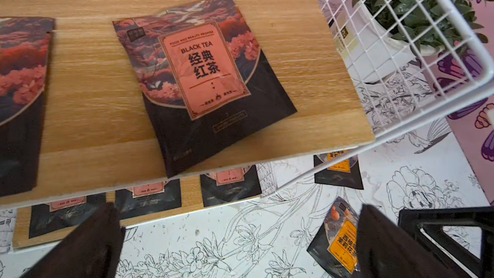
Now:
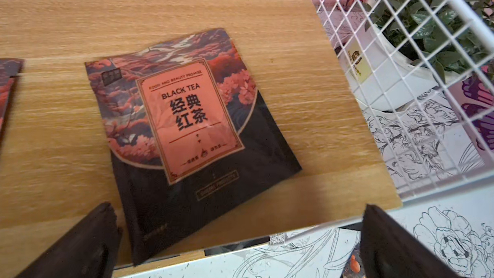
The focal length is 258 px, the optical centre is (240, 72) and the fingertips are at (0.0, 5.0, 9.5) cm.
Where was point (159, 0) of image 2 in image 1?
out of view
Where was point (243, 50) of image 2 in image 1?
[247, 15]
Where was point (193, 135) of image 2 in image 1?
[209, 83]
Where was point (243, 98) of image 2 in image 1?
[248, 55]
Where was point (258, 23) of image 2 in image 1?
out of view
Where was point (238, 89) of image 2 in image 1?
[244, 47]
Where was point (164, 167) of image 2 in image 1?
[186, 106]
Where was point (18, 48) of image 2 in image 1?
[49, 8]
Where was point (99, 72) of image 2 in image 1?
[125, 30]
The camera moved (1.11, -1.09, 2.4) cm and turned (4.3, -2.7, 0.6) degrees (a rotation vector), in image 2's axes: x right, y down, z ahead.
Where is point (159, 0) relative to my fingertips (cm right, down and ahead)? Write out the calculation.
Same point in image 1: out of view, so can't triangulate
Depth: about 17.4 cm
Right of the camera: about -5.5 cm
Down from the camera: about -4.6 cm
Offset = (right, down, depth) - fingertips = (-5.5, -4.6, 17.4) - (0.0, 5.0, 9.5) = (-5.5, -9.6, 7.9) cm
If I closed now, would that point be between the fingertips? no
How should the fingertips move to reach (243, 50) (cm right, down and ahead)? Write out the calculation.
Same point in image 1: (247, 15)
Lens distortion: small
With the camera's turn undone = (247, 15) rotated by (-4.3, 2.7, -0.6) degrees = (259, 35)
Parallax in x = 259 - 243 = 16 px
Pixels from centre = 259 - 240 = 19 px
Depth = (focal length * move right - pixels from centre * move ahead) / parallax = (258 * 1.11 - 19 * 2.4) / 16 = (286.38 - 45.6) / 16 = 240.78 / 16 = 15.0 cm
Right of the camera = (x - centre x) * depth / focal length = (243 - 240) * 15.0 / 258 = 0.2 cm
Down from the camera = (y - centre y) * depth / focal length = (50 - 72) * 15.0 / 258 = -1.3 cm
Offset = (right, down, depth) - fingertips = (0.2, -1.3, 15.0) - (0.0, 5.0, 9.5) = (0.2, -6.3, 5.5) cm
If I closed now, would that point be between the fingertips? no
